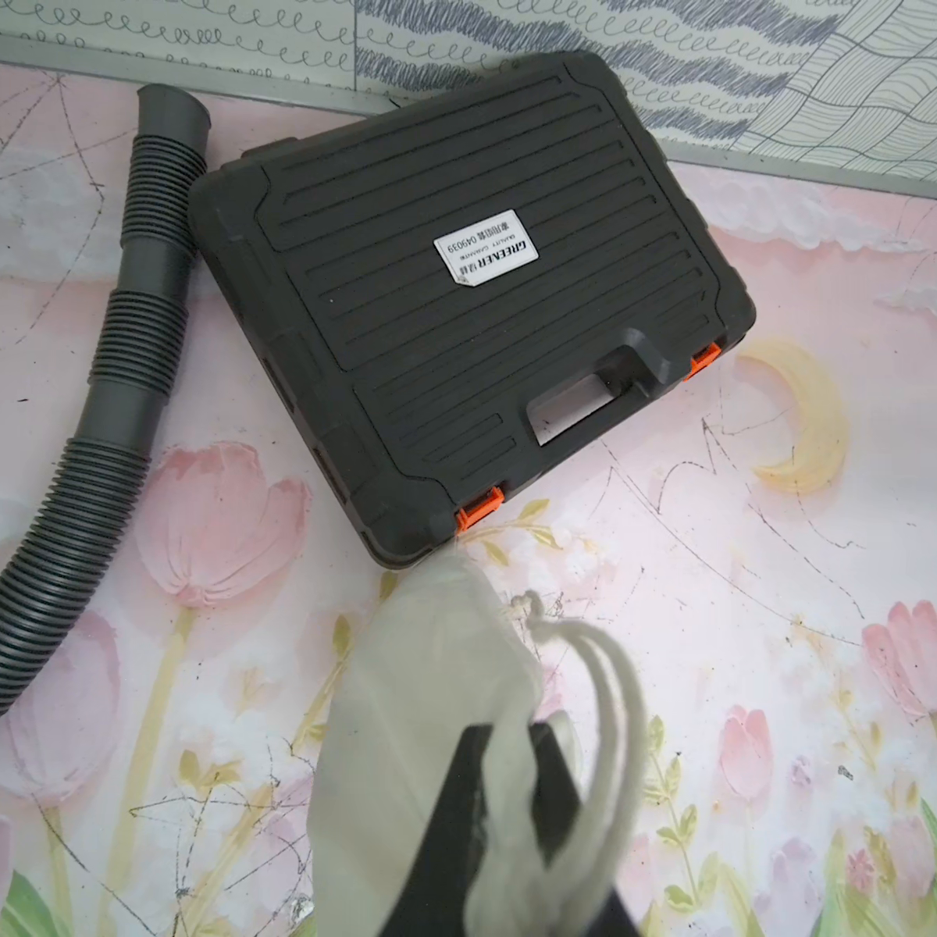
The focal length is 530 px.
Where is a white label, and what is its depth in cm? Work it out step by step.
Position in the image: (488, 248)
Endpoints: (474, 223), (497, 276)
Size in the image = sqrt((497 - 474)^2 + (276 - 223)^2) = 58 px
Physical size: about 4.1 cm
Distance from the camera = focal length * physical size / size in the image = 530 * 4.1 / 58 = 37.5 cm
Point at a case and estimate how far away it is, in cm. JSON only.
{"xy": [410, 362], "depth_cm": 34.9}
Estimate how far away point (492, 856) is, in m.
0.073
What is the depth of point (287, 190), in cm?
35.1
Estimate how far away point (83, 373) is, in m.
0.365
